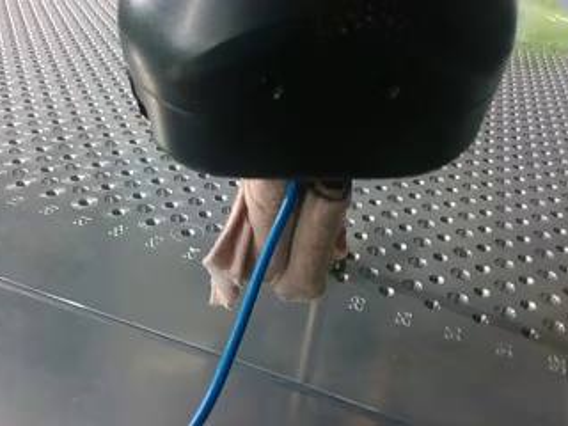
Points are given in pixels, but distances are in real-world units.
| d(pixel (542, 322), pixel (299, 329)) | 10.7 cm. |
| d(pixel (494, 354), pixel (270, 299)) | 9.1 cm. |
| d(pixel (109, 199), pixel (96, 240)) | 4.2 cm. |
